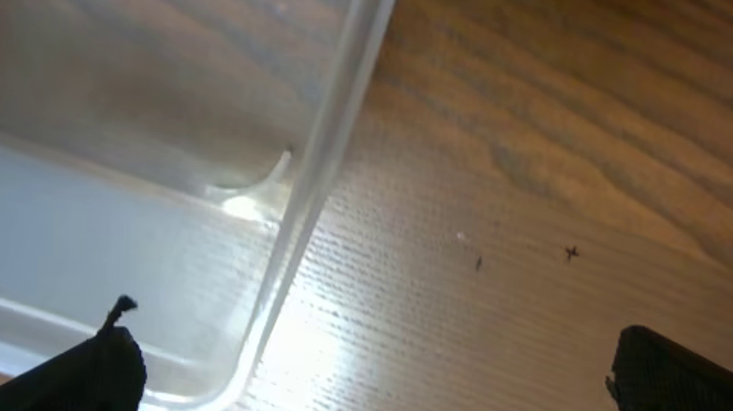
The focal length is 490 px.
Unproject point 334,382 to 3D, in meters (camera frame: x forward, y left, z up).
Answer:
(0.227, 0.014, -0.081)

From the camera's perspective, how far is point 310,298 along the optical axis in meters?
0.22

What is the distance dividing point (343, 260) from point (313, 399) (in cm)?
7.1

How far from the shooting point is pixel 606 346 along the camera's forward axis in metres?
0.21

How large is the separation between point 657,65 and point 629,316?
10.4 centimetres

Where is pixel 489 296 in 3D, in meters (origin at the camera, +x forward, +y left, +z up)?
(0.211, -0.053, -0.039)

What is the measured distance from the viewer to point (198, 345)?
22.6 cm

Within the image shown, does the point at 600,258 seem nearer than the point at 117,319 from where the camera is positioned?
Yes

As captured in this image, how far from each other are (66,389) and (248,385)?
167 mm

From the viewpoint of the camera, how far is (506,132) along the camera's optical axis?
0.19m

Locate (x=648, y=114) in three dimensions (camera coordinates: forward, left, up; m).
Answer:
(0.186, -0.109, 0.035)

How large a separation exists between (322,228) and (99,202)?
0.10 meters

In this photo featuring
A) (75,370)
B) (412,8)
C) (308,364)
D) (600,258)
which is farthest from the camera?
(308,364)

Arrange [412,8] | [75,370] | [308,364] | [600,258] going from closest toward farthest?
1. [75,370]
2. [412,8]
3. [600,258]
4. [308,364]

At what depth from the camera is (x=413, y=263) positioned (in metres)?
0.21

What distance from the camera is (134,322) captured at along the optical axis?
0.740ft

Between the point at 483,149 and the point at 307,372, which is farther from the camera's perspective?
the point at 307,372

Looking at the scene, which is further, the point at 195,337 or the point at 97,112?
the point at 195,337

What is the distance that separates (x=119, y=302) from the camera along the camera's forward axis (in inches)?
8.79

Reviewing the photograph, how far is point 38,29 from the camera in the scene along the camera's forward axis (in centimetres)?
19.3

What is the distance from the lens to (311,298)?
216 millimetres

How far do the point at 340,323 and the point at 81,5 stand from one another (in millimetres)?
167

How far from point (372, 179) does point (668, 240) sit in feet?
0.41
